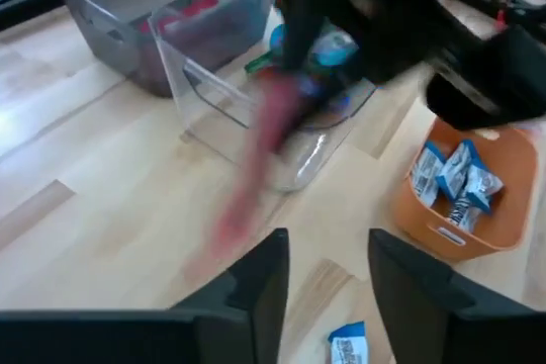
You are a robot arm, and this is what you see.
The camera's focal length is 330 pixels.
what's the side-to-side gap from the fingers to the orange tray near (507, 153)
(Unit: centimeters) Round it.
Right: 21cm.

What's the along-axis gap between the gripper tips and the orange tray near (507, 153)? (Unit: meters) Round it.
Approx. 0.24m.

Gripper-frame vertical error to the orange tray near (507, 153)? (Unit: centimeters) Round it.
Down: 3cm.

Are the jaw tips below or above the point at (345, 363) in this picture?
Above.

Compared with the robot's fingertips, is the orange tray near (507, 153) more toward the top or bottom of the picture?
Top.

